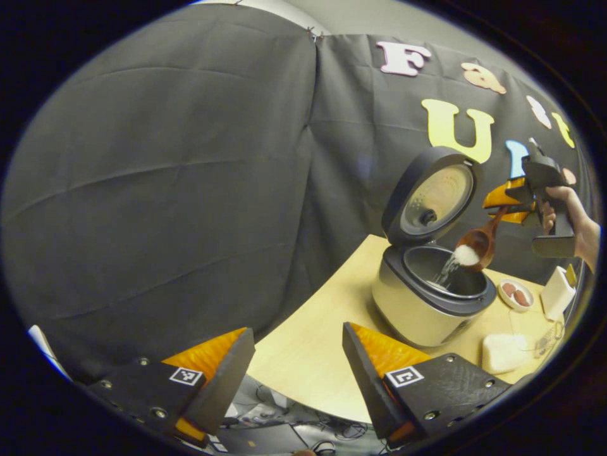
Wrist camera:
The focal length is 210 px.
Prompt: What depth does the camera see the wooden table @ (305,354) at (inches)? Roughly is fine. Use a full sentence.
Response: The range from the camera to the wooden table @ (305,354) is 13 inches.

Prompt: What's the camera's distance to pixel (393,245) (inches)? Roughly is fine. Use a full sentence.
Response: Pixel (393,245) sits 18 inches from the camera.

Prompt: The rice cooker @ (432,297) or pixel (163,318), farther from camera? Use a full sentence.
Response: Of the rice cooker @ (432,297) and pixel (163,318), the more remote from the camera is pixel (163,318).

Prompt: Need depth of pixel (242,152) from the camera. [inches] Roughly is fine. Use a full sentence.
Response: Pixel (242,152) appears at a camera distance of 26 inches.

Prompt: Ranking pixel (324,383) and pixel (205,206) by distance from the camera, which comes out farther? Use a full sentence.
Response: Comparing pixel (324,383) with pixel (205,206), the object at greater depth is pixel (205,206).

